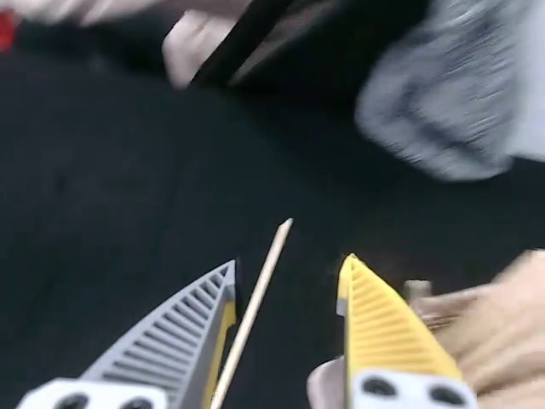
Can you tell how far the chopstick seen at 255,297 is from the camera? approximately 32.8cm
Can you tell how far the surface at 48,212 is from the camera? approximately 34.1cm
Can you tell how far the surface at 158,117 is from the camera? approximately 41.4cm
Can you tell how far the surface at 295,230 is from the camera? approximately 36.7cm
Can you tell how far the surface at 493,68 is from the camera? approximately 38.2cm
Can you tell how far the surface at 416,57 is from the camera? approximately 40.7cm
